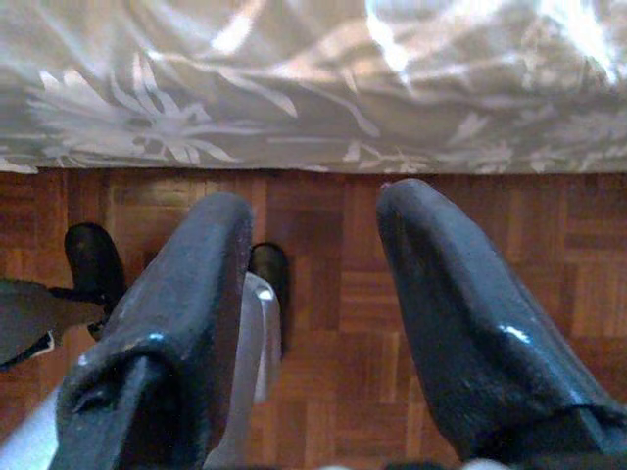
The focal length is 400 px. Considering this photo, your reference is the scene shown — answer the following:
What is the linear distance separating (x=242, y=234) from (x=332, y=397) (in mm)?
700

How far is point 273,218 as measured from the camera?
0.677m

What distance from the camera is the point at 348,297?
691 millimetres

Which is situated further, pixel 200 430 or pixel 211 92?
pixel 211 92

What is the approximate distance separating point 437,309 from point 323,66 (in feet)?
0.702

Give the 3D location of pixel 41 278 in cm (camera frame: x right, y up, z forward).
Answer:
(-48.3, -8.7, 67.2)

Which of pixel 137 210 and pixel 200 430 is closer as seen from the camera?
pixel 200 430

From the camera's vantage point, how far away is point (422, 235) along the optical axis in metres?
0.074

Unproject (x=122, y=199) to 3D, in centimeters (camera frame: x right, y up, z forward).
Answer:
(-33.3, 5.1, 66.0)

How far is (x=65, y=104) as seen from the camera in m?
0.286

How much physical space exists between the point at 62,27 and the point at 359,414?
0.706m

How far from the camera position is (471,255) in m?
0.064

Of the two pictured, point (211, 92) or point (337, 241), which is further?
point (337, 241)

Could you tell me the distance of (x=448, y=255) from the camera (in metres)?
0.066

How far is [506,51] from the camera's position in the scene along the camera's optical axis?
24.1cm

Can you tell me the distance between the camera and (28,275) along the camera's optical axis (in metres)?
0.667

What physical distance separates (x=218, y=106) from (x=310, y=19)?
9.8 centimetres
